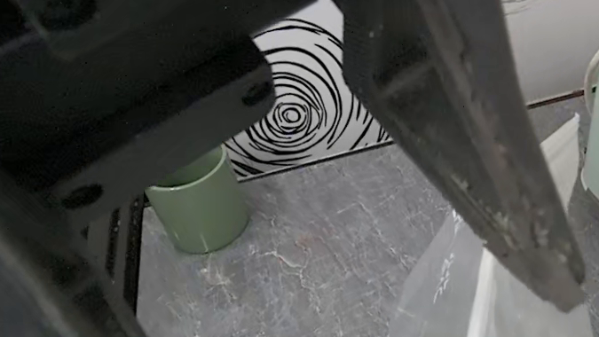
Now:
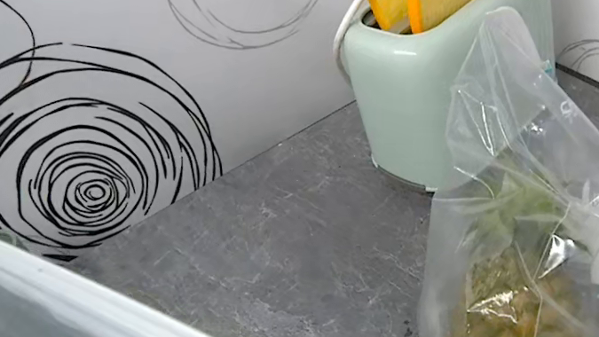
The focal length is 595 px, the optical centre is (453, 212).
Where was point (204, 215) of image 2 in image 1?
[392, 177]
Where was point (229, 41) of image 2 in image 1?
hidden
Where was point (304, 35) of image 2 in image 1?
[531, 16]
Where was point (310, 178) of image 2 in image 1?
hidden
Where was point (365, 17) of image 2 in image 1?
out of view
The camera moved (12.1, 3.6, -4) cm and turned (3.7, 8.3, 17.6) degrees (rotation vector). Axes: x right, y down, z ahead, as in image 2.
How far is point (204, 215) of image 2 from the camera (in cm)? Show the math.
Match in image 1: (392, 177)
Lens distortion: small
Without the rotation = (392, 177) rotated by (-3.7, -8.3, -17.6) degrees = (302, 248)
Disparity in x = 302 − 204 = 98 px
Pixels from centre = 302 − 453 = -151 px
Depth = (focal length × move right − pixels from centre × move ahead) ÷ disparity = (595 × 12.1 − (-151) × (-4)) ÷ 98 = (7199.5 − 604) ÷ 98 = 6595.5 ÷ 98 = 67.3 cm
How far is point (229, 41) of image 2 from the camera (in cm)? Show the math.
Match in image 1: hidden, so can't triangulate
Depth by eye ≈ 72.4 cm
